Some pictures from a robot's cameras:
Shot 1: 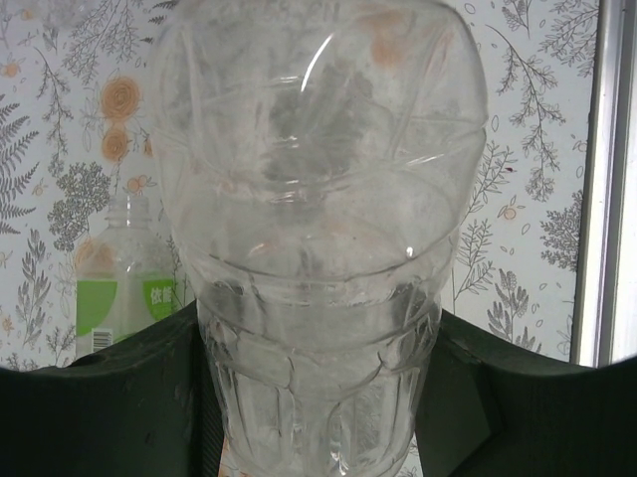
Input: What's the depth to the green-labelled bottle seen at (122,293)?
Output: About 27.1 cm.
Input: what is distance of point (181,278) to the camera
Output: About 32.2 cm.
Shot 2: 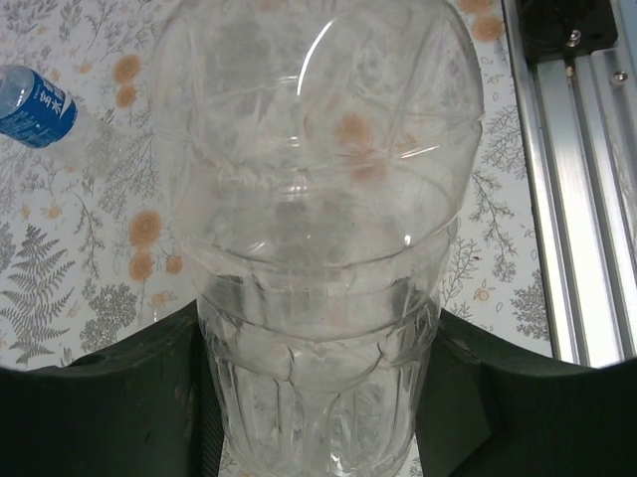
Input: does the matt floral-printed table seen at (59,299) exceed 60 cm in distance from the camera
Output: No.
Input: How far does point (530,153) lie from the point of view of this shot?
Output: About 33.1 cm.
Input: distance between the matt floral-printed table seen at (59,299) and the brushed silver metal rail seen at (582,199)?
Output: About 51.2 cm.
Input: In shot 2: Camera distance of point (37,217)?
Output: About 45.5 cm.
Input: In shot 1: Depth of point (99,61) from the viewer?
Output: About 35.2 cm.
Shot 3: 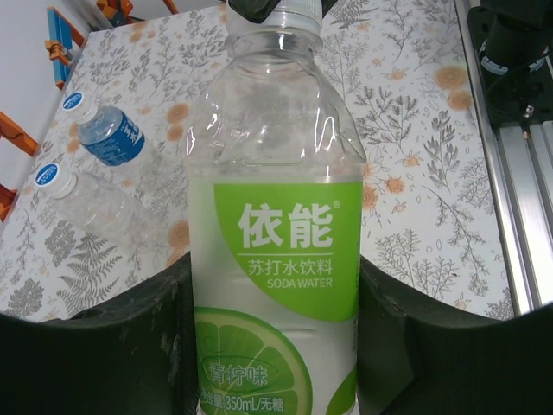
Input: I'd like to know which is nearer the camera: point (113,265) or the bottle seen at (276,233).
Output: The bottle seen at (276,233).
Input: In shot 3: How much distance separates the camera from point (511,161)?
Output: About 37.5 cm.
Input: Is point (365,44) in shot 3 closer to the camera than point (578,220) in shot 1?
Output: No.
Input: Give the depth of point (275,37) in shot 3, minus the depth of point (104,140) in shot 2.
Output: -33.3 cm.
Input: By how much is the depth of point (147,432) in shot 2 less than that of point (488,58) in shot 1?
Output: 20.2 cm.
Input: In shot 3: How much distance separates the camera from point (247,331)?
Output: About 9.4 cm.
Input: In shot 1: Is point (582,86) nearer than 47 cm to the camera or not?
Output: Yes.
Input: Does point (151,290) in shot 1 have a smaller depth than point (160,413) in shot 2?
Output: No.
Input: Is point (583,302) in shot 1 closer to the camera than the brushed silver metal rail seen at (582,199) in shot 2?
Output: Yes.
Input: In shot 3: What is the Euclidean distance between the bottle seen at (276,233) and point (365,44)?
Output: About 50.2 cm.
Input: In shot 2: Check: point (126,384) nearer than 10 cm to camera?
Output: Yes.
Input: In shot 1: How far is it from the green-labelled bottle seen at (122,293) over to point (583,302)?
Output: About 31.3 cm.
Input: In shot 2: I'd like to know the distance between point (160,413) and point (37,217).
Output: About 48.2 cm.
